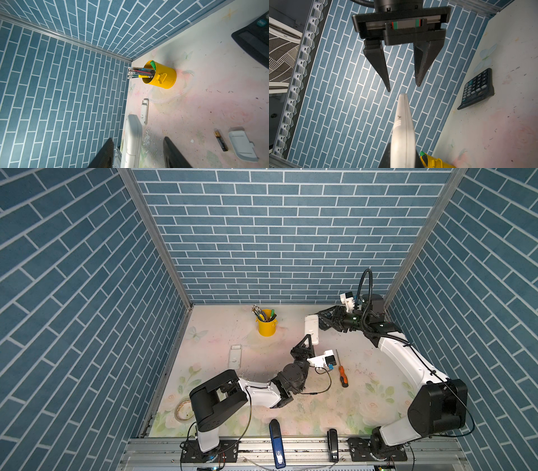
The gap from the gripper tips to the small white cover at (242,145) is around 28 cm.
